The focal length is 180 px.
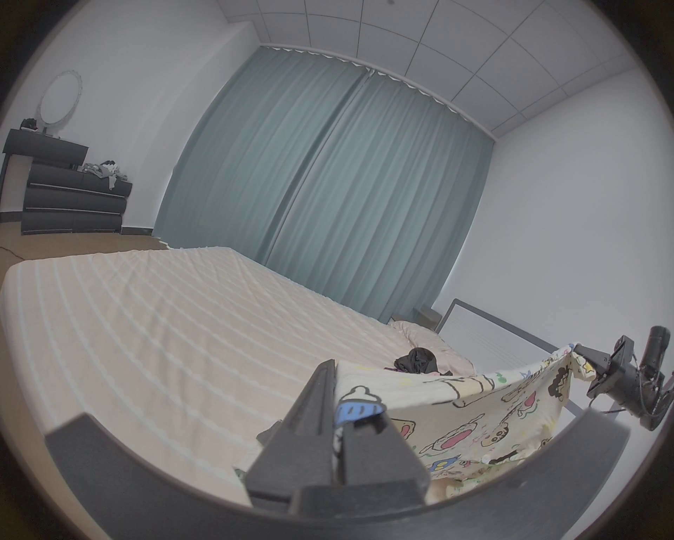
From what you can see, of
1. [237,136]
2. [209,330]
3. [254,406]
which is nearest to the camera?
[254,406]

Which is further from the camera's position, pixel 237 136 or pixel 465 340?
pixel 237 136

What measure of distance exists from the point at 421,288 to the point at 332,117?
1.98 metres

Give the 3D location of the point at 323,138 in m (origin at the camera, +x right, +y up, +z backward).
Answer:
(-0.119, 1.267, -1.525)

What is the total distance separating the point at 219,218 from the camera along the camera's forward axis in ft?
5.26

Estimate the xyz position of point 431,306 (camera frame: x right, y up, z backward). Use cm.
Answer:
(101.8, -38.5, -178.6)

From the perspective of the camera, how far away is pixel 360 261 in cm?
167.5

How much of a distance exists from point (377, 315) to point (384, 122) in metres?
1.96

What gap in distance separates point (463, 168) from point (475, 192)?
299 millimetres

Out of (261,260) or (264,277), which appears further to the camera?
(261,260)

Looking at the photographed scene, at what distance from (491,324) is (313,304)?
1.22 metres

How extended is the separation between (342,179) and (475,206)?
4.794 feet

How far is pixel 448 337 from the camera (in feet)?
4.28

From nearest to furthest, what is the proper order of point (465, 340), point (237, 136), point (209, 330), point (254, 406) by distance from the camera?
1. point (254, 406)
2. point (209, 330)
3. point (465, 340)
4. point (237, 136)

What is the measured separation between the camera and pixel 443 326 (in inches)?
56.40

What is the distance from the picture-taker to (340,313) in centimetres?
119.7

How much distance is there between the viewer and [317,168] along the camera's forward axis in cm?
156.3

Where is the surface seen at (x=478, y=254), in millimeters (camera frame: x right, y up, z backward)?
(1302, 138, -1393)

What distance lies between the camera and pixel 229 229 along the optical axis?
5.308 feet

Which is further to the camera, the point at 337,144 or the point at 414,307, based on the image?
the point at 414,307

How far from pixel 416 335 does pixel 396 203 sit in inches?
46.35

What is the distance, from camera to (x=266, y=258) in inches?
65.23

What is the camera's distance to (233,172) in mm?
1548
